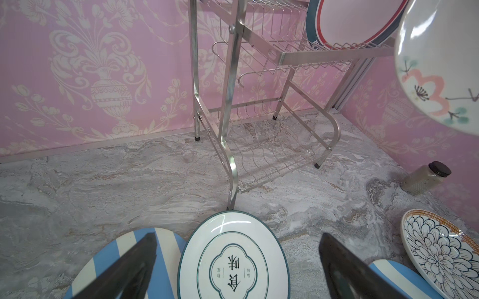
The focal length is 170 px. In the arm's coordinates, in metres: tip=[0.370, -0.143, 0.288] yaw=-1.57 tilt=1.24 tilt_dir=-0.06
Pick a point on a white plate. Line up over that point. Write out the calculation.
White plate: pixel (233, 265)
Spot straight below the gripper: (208, 297)
Gap right in the picture ≈ 0.043 m
Gap up in the picture ≈ 0.044 m
Picture right, in the arm's axes = (cos(yaw), sin(yaw)) = (cos(-1.57), sin(-1.57)) = (0.001, -1.000)
Picture up, in the arm's axes = (-sin(yaw), cos(yaw)) = (1.000, 0.001)
Move = gap right × picture right + gap up × picture up = 0.043 × (0.001, -1.000) + 0.044 × (1.000, 0.001) = (0.044, -0.043) m
Goal = tip + move = (0.370, -0.143) + (0.044, -0.043) = (0.414, -0.186) m
Distance to move = √(0.044² + (-0.043)²) = 0.062 m
Lined up before moving (within 0.02 m)? 0.062 ≥ 0.02, so no
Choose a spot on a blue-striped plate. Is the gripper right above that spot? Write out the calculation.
Blue-striped plate: pixel (170, 243)
Spot straight below the gripper: (208, 297)
Gap right in the picture ≈ -0.081 m
Gap up in the picture ≈ 0.075 m
Picture right, in the arm's axes = (cos(yaw), sin(yaw)) = (cos(-1.57), sin(-1.57)) = (0.001, -1.000)
Picture up, in the arm's axes = (-sin(yaw), cos(yaw)) = (1.000, 0.001)
Move = gap right × picture right + gap up × picture up = -0.081 × (0.001, -1.000) + 0.075 × (1.000, 0.001) = (0.075, 0.081) m
Goal = tip + move = (0.370, -0.143) + (0.075, 0.081) = (0.445, -0.062) m
Distance to move = √(0.075² + 0.081²) = 0.110 m
Lined up (within 0.02 m)? 0.110 ≥ 0.02, so no
